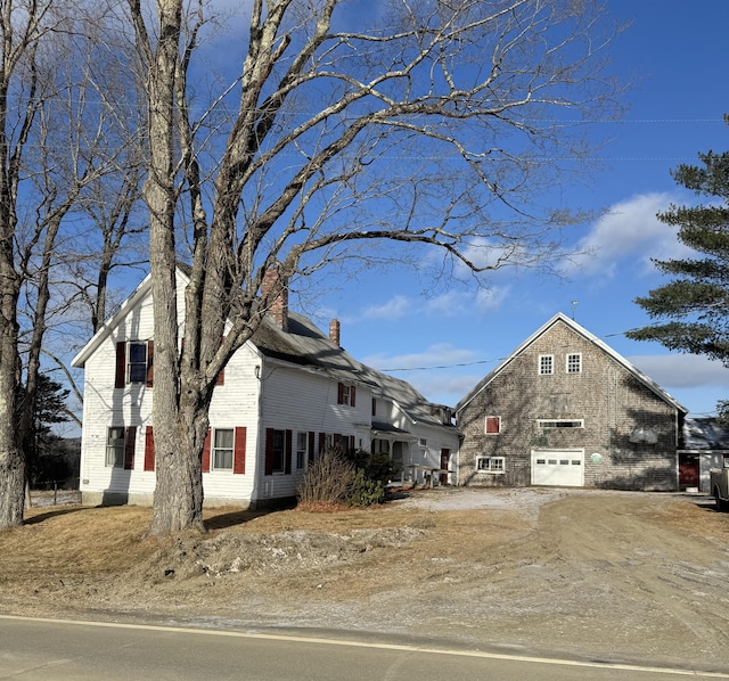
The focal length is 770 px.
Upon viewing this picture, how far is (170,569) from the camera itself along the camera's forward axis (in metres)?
11.8

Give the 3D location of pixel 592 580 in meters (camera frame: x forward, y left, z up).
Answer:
(11.70, -3.46, -3.63)

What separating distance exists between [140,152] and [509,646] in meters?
10.3

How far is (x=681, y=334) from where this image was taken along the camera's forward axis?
2588 cm

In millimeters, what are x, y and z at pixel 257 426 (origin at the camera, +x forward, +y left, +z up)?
(23578, 3253, -2626)

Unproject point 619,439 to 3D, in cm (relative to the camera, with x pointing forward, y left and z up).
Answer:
(3822, -1260, -488)

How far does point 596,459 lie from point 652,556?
25.0 metres

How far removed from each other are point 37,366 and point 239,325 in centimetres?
883

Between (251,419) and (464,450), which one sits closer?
(251,419)

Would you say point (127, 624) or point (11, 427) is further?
point (11, 427)

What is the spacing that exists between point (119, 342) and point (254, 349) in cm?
547

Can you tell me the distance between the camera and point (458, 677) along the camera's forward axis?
6.25 meters

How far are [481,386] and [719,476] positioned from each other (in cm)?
1851

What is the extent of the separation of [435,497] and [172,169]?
58.8 feet

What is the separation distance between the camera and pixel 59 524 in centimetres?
1991

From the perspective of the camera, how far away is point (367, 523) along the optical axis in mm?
19188

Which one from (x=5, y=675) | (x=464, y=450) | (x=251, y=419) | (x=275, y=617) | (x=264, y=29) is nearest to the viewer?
(x=5, y=675)

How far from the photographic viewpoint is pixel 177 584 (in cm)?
1140

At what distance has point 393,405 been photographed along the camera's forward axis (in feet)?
125

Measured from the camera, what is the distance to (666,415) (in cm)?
3766

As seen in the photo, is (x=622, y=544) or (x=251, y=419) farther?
(x=251, y=419)

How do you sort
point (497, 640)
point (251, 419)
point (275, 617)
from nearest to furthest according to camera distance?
1. point (497, 640)
2. point (275, 617)
3. point (251, 419)

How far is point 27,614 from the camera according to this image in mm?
9297
